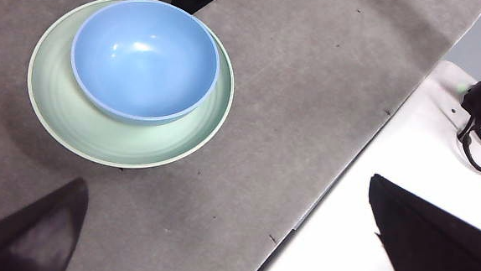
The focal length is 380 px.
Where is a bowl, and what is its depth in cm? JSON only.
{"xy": [143, 57], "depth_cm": 39.7}
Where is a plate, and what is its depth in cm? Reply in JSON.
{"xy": [65, 120], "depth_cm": 34.0}
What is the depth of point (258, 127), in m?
0.42
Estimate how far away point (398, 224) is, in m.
0.10
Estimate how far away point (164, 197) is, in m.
0.36
